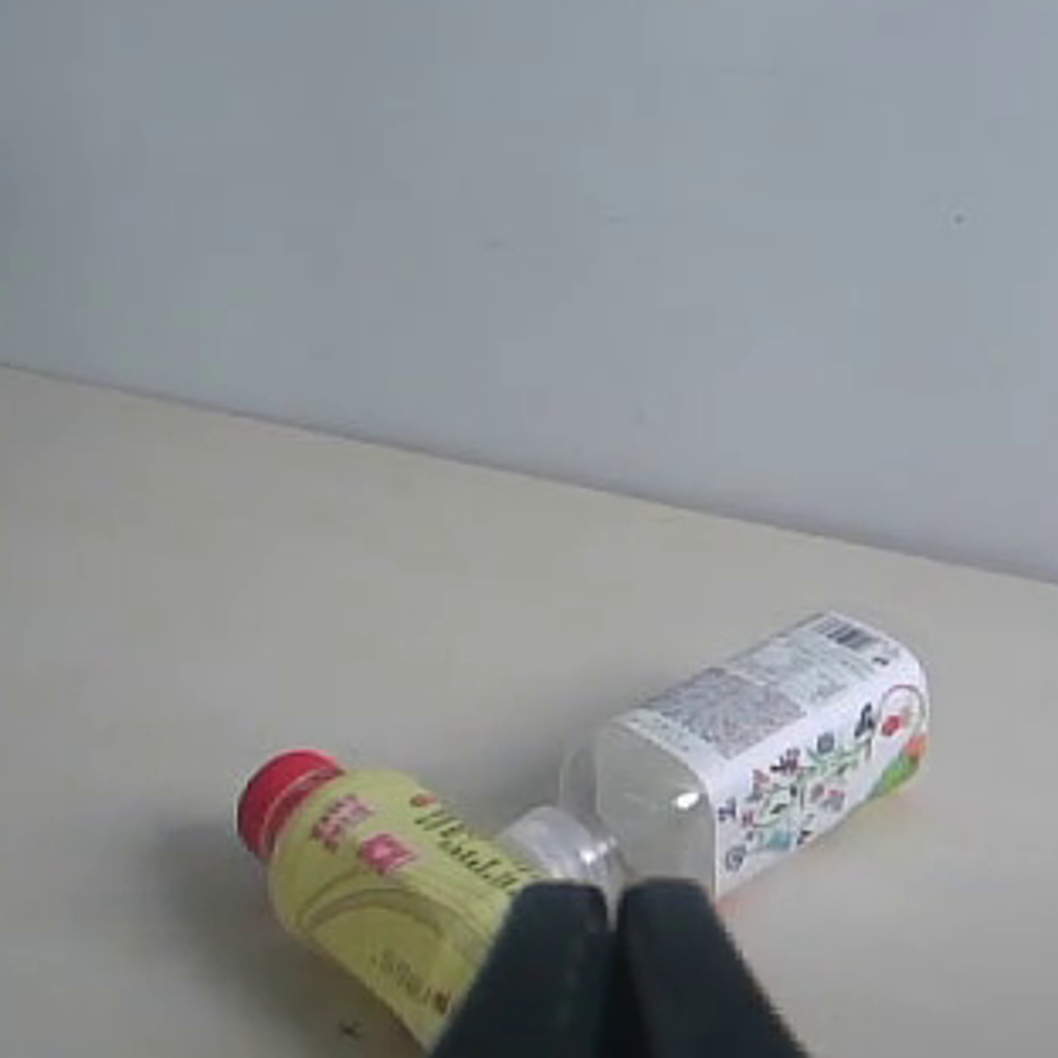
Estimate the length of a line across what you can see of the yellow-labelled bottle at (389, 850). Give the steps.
Actual size ≈ 5.8 cm
Opposite edges: (315, 944), (433, 795)
Apparent size = √((433 - 315)² + (944 - 795)²) = 190 px
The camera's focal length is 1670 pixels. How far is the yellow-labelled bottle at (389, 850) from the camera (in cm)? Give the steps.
Depth = focal length · actual size / apparent size = 1670 · 5.8 / 190 = 51.0 cm
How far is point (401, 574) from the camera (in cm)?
80.2
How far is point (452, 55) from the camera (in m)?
0.809
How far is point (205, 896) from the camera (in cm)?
59.4
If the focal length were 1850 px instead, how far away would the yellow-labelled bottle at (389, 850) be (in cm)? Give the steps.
Depth = focal length · actual size / apparent size = 1850 · 5.8 / 190 = 56.5 cm
